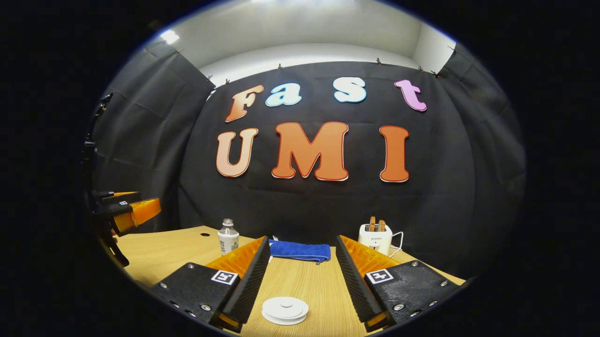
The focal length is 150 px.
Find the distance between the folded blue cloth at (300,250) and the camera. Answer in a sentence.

Looking through the camera, the folded blue cloth at (300,250) is about 53.8 centimeters away.

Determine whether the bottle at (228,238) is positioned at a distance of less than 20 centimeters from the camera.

no

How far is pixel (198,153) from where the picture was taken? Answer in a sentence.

The estimated depth of pixel (198,153) from the camera is 84.3 centimeters.

